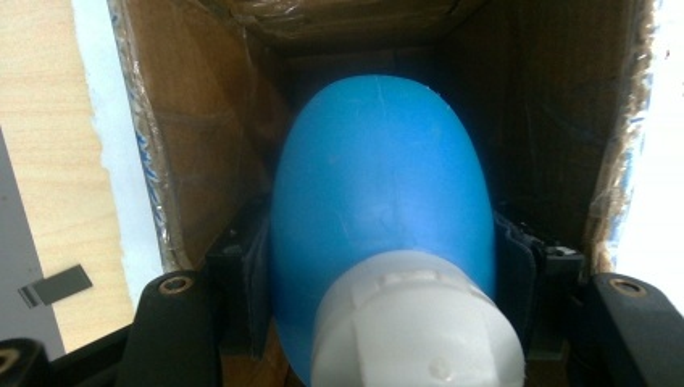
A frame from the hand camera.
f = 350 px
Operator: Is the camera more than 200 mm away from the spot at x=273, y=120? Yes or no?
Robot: no
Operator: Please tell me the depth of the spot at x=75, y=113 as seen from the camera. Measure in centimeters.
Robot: 25.0 cm
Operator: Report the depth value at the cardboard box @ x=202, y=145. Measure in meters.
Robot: 0.094 m
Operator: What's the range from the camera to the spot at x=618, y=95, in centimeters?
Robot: 7.1 cm
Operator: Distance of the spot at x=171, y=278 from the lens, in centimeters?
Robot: 6.9 cm
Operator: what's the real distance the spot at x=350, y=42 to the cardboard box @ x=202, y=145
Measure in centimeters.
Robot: 12.5 cm
